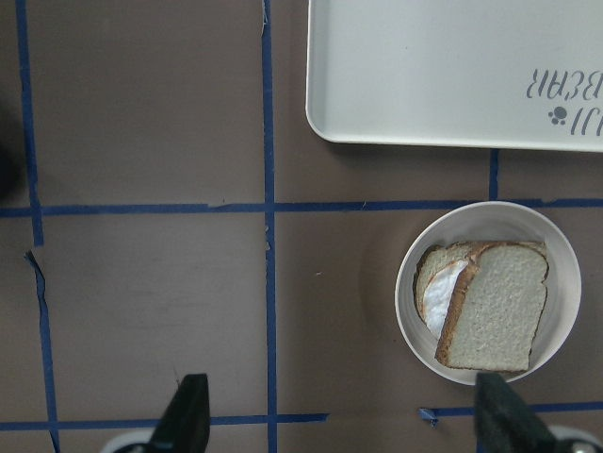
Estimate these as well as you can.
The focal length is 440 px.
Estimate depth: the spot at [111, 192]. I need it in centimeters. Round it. 46 centimeters.
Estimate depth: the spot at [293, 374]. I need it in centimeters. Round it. 49 centimeters.
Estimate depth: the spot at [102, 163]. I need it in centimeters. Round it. 45 centimeters.
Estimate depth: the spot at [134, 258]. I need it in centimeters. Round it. 47 centimeters.
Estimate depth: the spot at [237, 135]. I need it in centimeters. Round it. 46 centimeters.
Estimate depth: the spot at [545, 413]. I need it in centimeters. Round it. 51 centimeters.
